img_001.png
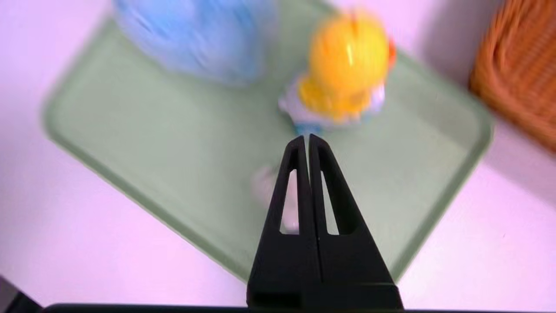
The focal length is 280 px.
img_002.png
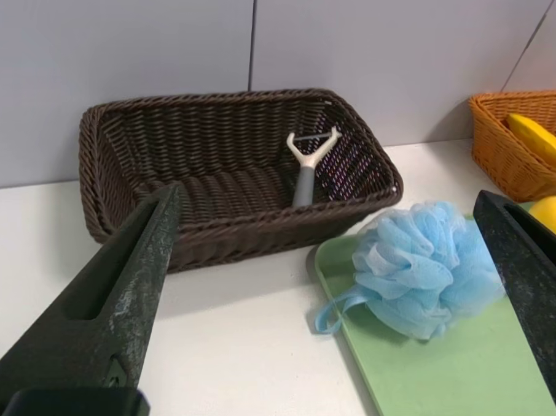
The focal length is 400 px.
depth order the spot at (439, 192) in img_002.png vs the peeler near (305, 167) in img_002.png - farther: spot at (439, 192) in img_002.png
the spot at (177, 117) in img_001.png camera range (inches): 11.1
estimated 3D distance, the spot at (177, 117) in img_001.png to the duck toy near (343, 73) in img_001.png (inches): 7.2
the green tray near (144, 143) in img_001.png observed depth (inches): 11.1
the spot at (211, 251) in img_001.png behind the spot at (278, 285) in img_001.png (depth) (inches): 8.4
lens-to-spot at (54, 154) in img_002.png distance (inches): 17.9
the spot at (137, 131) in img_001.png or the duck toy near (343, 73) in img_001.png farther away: spot at (137, 131) in img_001.png
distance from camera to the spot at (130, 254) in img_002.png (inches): 3.7
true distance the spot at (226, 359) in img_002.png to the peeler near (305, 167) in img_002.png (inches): 9.0
